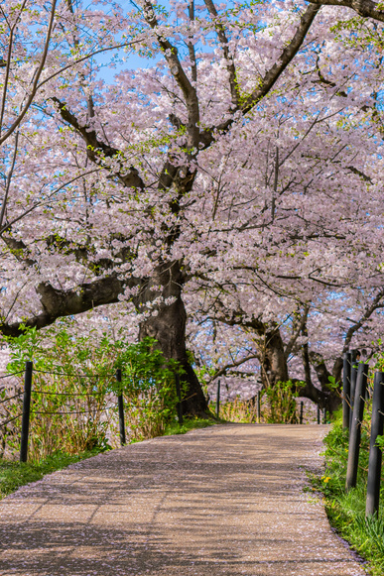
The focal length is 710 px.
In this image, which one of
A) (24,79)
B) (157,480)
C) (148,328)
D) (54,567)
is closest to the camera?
(54,567)

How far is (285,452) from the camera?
983 cm

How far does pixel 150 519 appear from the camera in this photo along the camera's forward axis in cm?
588

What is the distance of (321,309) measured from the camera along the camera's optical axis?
22131mm

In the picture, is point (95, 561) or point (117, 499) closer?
point (95, 561)

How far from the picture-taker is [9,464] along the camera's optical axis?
8.22 metres

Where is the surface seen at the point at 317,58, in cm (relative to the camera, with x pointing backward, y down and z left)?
(-1644, -514, -282)

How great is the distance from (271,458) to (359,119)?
9.79 metres

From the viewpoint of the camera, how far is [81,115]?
15.3 m

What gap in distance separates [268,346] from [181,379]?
617cm

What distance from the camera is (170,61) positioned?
13.8 meters

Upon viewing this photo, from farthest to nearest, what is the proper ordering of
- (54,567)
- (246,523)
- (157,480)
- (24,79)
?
(24,79), (157,480), (246,523), (54,567)

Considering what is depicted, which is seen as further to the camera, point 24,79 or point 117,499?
point 24,79

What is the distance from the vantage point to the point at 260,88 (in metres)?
13.8

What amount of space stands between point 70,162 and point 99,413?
767 cm

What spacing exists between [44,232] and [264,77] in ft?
20.1

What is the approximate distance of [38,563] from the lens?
4.69 metres

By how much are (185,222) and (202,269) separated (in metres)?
1.19

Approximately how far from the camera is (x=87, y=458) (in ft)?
30.2

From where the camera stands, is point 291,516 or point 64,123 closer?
point 291,516

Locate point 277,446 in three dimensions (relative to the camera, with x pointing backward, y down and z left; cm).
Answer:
(-1055, 239, -129)

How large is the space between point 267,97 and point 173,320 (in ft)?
16.2

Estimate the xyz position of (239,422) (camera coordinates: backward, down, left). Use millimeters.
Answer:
(-16872, 3238, -1143)
